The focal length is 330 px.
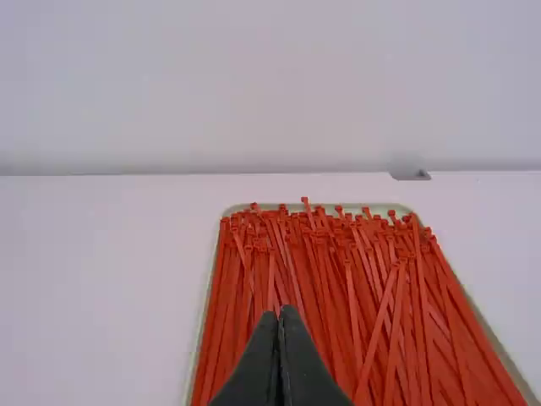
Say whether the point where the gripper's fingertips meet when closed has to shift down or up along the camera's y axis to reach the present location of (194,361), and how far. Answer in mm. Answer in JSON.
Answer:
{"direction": "down", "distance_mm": 94}

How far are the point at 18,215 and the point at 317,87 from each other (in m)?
0.467

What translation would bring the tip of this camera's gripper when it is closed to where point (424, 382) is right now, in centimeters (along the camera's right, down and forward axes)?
(11.2, 10.0, 15.5)

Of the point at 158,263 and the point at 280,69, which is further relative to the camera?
the point at 280,69

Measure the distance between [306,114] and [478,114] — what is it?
293mm

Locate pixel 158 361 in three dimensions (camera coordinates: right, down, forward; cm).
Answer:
(-9.9, 12.9, 27.2)

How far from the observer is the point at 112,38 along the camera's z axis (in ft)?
1.535

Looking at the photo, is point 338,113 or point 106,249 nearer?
point 106,249

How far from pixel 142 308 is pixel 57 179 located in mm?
344

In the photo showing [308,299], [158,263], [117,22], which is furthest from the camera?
[117,22]

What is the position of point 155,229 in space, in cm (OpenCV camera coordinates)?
(-15.6, 3.0, 42.3)

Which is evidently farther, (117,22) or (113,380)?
(117,22)

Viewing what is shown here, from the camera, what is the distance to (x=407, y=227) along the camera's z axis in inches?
16.45

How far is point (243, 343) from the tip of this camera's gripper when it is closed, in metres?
0.206

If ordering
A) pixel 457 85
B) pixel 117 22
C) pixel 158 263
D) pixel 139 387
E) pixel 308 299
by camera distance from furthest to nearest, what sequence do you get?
1. pixel 457 85
2. pixel 117 22
3. pixel 158 263
4. pixel 308 299
5. pixel 139 387

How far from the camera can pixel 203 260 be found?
0.375 metres

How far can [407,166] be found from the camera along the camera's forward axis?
595 mm

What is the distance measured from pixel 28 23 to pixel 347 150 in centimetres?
50.6

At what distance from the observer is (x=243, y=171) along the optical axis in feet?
1.925

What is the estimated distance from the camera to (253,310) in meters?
0.311

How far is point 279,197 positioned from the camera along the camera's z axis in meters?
0.496

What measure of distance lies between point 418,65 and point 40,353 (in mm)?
588

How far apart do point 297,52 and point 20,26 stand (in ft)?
1.273

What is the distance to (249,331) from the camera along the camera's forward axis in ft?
0.959

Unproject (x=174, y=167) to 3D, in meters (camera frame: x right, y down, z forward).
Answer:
(-0.180, -0.068, 0.575)

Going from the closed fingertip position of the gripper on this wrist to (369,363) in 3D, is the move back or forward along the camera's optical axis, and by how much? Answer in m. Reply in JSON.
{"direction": "forward", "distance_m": 0.165}

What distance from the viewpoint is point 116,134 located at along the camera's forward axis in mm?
541
